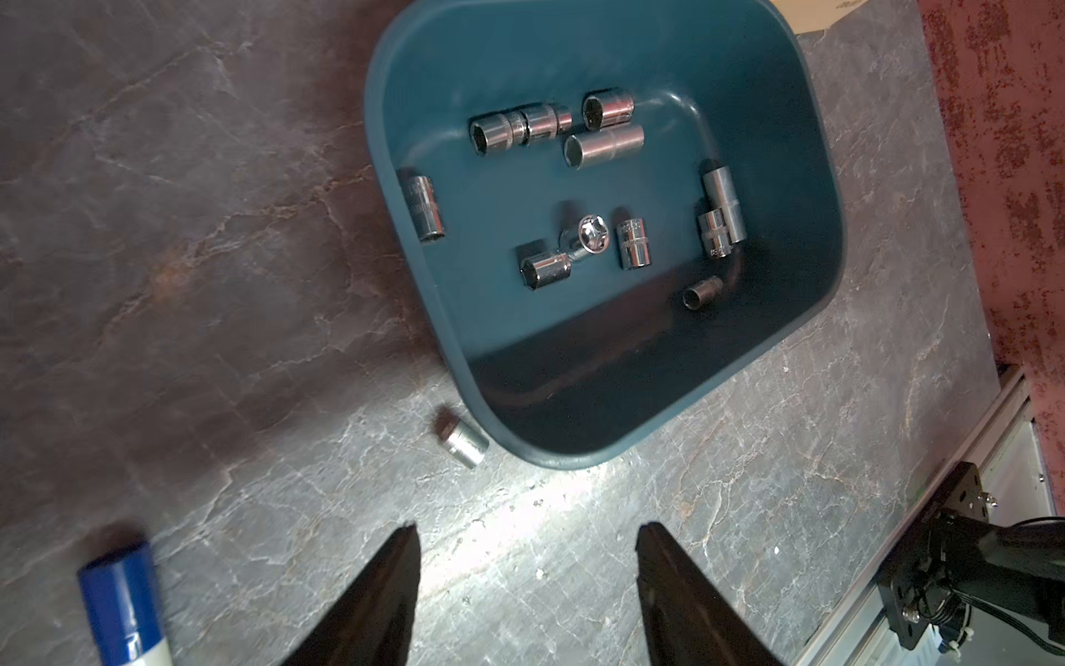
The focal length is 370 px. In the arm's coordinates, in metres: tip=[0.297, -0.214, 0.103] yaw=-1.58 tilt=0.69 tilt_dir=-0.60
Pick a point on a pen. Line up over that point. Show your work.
Pen: at (118, 604)
Going straight down, the gripper lands at: (446, 458)
Gap right in the image ~ -0.110 m
Gap up in the image ~ -0.031 m
Image right, in the arm's axes = (cos(yaw), sin(yaw)) = (cos(-1.58), sin(-1.58)) = (-0.009, -1.000)
Image up, in the arm's axes = (-sin(yaw), cos(yaw)) = (1.000, -0.009)
Move = gap right * image right + gap up * image up = -0.110 * (-0.009, -1.000) + (-0.031) * (1.000, -0.009) = (-0.030, 0.110) m
Goal = tip + move = (0.297, -0.214) + (-0.030, 0.110) = (0.267, -0.104) m
Length of the move = sqrt((-0.030)**2 + 0.110**2) = 0.114 m
Lined up already (within 0.02 m)? 0.114 >= 0.02, so no
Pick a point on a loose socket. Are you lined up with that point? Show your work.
Loose socket: at (466, 444)
Going straight down, the gripper lands at: (446, 458)
Gap right in the image ~ 0.006 m
Gap up in the image ~ 0.008 m
Image right, in the arm's axes = (cos(yaw), sin(yaw)) = (cos(-1.58), sin(-1.58)) = (-0.009, -1.000)
Image up, in the arm's axes = (-sin(yaw), cos(yaw)) = (1.000, -0.009)
Move = gap right * image right + gap up * image up = 0.006 * (-0.009, -1.000) + 0.008 * (1.000, -0.009) = (0.008, -0.006) m
Goal = tip + move = (0.297, -0.214) + (0.008, -0.006) = (0.305, -0.220) m
Length of the move = sqrt(0.008**2 + (-0.006)**2) = 0.010 m
Lined up (within 0.02 m)? 0.010 < 0.02, so yes
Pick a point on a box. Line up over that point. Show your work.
Box: at (789, 172)
Going straight down, the gripper lands at: (446, 458)
Gap right in the image ~ 0.204 m
Gap up in the image ~ 0.155 m
Image right, in the arm's axes = (cos(yaw), sin(yaw)) = (cos(-1.58), sin(-1.58)) = (-0.009, -1.000)
Image up, in the arm's axes = (-sin(yaw), cos(yaw)) = (1.000, -0.009)
Move = gap right * image right + gap up * image up = 0.204 * (-0.009, -1.000) + 0.155 * (1.000, -0.009) = (0.153, -0.205) m
Goal = tip + move = (0.297, -0.214) + (0.153, -0.205) = (0.450, -0.419) m
Length of the move = sqrt(0.153**2 + (-0.205)**2) = 0.256 m
Lined up already (within 0.02 m)? 0.256 >= 0.02, so no
